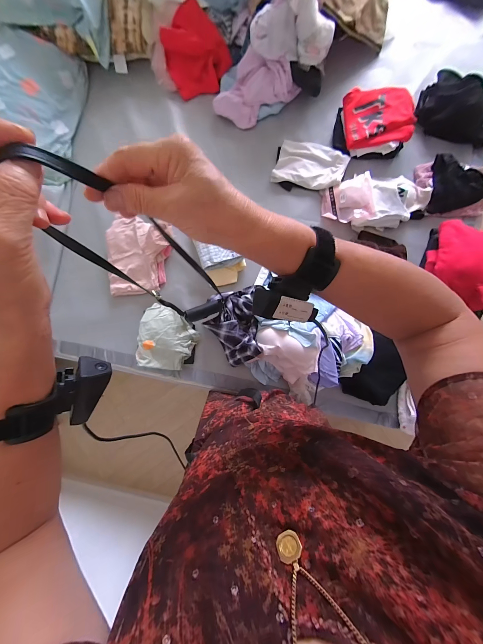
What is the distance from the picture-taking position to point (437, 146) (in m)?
0.938

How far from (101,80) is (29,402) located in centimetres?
144.0

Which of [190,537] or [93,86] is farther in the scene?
[93,86]

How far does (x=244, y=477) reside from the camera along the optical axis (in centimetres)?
25.6

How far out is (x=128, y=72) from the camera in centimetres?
105.6

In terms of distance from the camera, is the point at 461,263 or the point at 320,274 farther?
the point at 461,263

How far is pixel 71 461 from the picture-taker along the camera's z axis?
132.7 centimetres

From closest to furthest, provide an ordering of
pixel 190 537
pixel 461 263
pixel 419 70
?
1. pixel 190 537
2. pixel 461 263
3. pixel 419 70

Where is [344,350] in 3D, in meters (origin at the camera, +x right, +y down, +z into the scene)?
(0.336, 0.095, 0.784)

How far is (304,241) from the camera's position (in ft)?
0.695

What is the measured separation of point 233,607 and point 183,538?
74 mm

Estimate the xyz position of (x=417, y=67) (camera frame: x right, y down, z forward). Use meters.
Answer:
(0.699, -1.004, 0.990)

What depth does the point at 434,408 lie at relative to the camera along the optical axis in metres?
0.216

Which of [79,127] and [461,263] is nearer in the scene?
[461,263]

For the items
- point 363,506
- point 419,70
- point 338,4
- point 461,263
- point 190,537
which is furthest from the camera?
point 419,70

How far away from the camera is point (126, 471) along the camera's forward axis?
4.666ft

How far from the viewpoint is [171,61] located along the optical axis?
0.979 metres

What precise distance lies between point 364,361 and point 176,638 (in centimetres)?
73.1

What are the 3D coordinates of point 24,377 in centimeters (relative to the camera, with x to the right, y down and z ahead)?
(-16.0, 4.1, 17.7)

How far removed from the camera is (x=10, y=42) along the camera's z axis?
3.035ft

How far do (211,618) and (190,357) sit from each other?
30.20 inches

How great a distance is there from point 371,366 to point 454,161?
819 mm

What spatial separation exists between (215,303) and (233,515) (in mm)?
504
